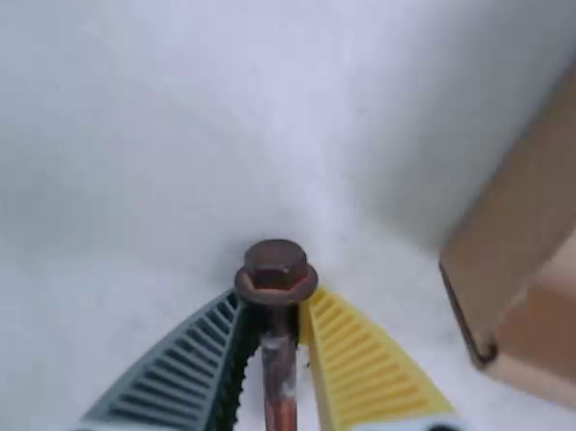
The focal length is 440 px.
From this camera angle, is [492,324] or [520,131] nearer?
[492,324]

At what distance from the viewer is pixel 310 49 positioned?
0.326 feet

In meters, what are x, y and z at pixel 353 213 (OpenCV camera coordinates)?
(0.018, -0.001, 0.116)

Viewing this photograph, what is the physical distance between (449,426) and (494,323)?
21mm

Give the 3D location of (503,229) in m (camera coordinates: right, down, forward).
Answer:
(0.047, 0.003, 0.095)

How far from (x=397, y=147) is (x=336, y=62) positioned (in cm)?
2.5

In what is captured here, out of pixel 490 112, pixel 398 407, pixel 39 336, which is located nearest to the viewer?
pixel 398 407

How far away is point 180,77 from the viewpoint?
0.338 feet

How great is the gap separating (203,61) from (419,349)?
103 mm

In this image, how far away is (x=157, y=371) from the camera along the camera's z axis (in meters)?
0.087

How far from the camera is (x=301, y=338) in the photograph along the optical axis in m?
0.116

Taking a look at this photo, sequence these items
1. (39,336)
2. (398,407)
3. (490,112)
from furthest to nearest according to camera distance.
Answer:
(39,336) → (490,112) → (398,407)

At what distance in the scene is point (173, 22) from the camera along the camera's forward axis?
0.098 meters

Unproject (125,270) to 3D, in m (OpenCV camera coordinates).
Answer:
(-0.046, 0.016, 0.126)

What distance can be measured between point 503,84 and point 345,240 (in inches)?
2.12

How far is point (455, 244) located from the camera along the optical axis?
0.115m

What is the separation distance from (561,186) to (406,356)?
0.149ft

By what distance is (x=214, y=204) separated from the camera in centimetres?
11.6

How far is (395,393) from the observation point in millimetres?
83

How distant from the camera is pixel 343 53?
9.9 centimetres

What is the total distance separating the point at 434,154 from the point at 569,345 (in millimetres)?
51

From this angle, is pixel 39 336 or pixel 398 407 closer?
pixel 398 407

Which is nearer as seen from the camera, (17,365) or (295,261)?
(295,261)
